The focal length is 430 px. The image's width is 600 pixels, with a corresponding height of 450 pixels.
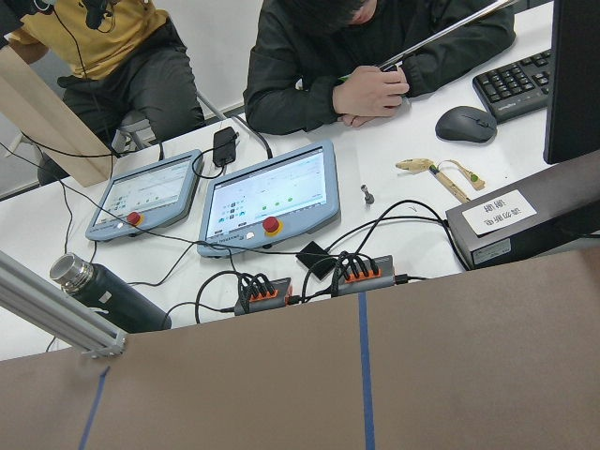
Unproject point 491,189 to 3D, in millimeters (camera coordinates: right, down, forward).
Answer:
(305, -54, 694)

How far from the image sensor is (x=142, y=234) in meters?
1.01

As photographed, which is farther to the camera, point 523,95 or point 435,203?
point 523,95

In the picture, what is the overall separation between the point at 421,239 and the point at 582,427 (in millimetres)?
354

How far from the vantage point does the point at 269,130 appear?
101.9 centimetres

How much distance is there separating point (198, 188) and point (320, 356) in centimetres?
62.8

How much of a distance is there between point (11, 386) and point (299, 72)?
0.85 meters

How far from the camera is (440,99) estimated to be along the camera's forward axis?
87.7 cm

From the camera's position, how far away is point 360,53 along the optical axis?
3.416 feet

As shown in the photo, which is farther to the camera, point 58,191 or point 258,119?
point 58,191

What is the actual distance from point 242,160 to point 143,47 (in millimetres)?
700

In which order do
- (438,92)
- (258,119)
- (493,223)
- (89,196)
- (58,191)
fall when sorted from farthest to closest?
(58,191)
(89,196)
(258,119)
(438,92)
(493,223)

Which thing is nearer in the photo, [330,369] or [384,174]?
[330,369]

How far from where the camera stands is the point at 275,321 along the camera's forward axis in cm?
57.7

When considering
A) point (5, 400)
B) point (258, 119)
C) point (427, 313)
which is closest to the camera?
point (427, 313)

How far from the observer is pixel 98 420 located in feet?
1.95

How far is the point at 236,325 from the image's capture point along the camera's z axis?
598mm

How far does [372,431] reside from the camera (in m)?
0.44

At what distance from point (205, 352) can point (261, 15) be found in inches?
30.67

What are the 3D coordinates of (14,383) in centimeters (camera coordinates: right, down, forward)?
(-47.2, 26.4, 71.0)

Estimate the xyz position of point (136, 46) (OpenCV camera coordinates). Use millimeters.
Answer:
(-541, -583, 1423)

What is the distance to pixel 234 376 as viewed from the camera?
1.806 feet

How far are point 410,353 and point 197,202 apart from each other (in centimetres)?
66.8
